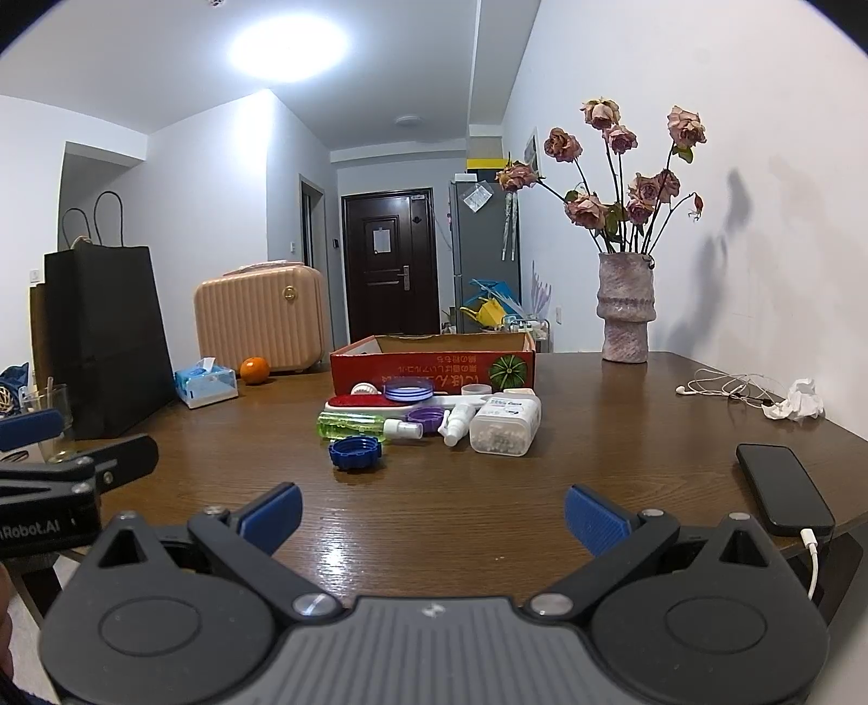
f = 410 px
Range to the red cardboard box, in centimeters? Roughly 59.5 centimeters from the viewpoint.
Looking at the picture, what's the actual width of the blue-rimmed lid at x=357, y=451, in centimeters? About 5.3 centimeters across.
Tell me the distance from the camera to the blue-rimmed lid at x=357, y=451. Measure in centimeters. Roughly 41.2 centimeters.
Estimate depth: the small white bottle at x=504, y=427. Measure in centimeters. Roughly 41.1 centimeters.
